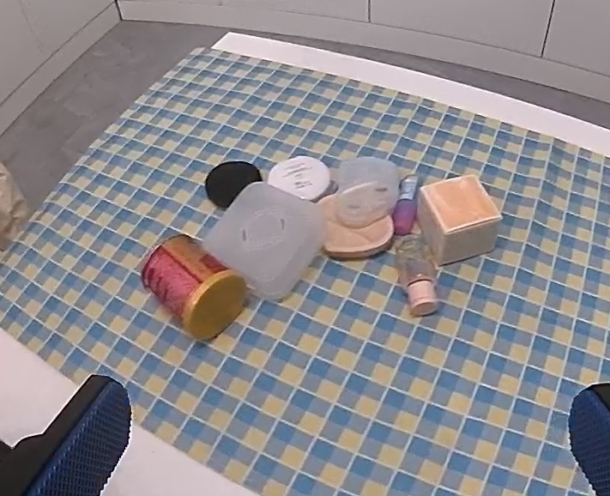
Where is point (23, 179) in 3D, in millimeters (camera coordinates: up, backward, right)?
(169, -1218, -730)

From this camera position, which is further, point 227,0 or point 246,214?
point 227,0

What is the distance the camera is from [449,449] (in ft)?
1.080

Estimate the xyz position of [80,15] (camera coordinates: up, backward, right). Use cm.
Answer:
(73.4, -147.1, -73.6)

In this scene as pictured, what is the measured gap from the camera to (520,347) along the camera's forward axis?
0.367 m

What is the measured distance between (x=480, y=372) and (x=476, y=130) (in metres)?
0.263

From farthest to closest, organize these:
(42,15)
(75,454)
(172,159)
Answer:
(42,15)
(172,159)
(75,454)

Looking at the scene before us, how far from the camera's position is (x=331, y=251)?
42.1 centimetres

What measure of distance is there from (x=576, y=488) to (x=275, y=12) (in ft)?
4.706

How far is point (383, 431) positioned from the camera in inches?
13.50

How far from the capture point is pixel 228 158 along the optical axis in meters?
0.512

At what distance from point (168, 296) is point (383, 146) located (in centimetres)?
25.8

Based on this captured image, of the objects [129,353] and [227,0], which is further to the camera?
[227,0]

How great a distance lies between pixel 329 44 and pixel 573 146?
1074 mm

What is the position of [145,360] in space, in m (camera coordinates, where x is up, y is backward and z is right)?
(-0.087, -0.389, -0.124)

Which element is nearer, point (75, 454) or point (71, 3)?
point (75, 454)

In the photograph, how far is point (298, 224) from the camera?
1.342ft

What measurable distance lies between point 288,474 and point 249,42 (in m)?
0.522

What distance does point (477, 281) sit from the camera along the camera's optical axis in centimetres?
40.7

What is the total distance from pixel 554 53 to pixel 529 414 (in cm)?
114.3

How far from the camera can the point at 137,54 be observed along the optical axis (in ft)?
4.900

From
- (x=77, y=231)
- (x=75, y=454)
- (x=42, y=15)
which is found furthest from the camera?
(x=42, y=15)

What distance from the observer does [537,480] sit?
307mm
